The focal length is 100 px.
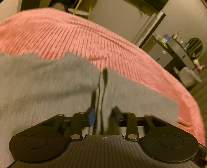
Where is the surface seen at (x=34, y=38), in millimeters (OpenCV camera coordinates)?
(-217, -149, 218)

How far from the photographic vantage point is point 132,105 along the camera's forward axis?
0.555ft

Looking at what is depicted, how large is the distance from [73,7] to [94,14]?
432mm

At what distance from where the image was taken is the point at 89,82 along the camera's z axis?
0.542ft

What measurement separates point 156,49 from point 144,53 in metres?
1.01

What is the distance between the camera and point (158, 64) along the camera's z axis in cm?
52.7

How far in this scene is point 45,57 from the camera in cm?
20.2

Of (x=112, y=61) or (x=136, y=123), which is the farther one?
(x=112, y=61)

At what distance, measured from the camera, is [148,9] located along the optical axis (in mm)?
1174

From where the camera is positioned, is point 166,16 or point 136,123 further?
point 166,16

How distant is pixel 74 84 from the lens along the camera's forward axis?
153mm

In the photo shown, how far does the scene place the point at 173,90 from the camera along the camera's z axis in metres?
0.43

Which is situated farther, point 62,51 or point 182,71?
point 182,71

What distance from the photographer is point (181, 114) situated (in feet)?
1.11

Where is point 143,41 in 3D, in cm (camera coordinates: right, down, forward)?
(66.1, -74.4, 140.7)

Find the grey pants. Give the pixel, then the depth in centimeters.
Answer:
(45, 84), 13.4 centimeters

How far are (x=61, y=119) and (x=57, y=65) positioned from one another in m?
0.11

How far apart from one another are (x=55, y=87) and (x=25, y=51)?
0.572 feet
